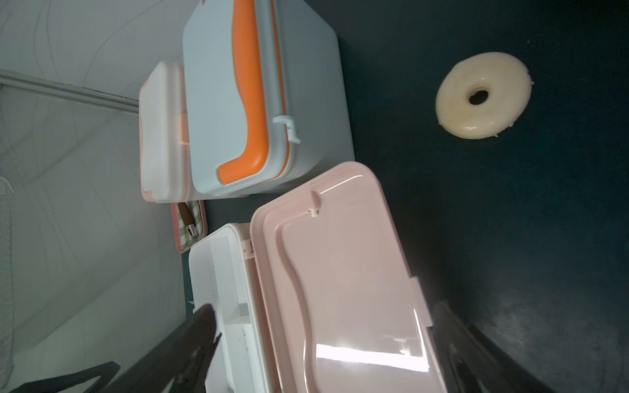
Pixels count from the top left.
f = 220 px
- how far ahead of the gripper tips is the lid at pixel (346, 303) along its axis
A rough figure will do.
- 0.08 meters
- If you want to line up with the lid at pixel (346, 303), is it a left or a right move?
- Right
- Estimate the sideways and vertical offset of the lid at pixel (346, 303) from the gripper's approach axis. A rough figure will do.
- Right by 0.02 meters and down by 0.09 meters
